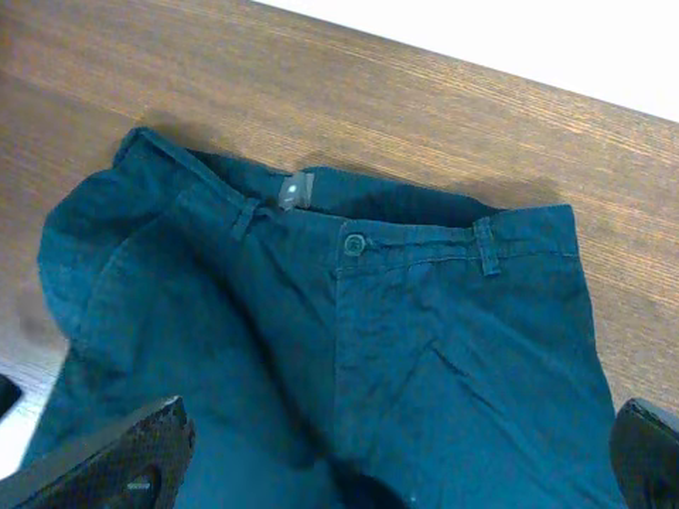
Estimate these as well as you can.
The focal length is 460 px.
Operator: What distance is the navy cloth near (362, 327) from the robot's fingertips?
Robot: 0.264 meters
Operator: Tell me the gap between the fingertips and the small round button near (355, 242).
Robot: 0.269 meters
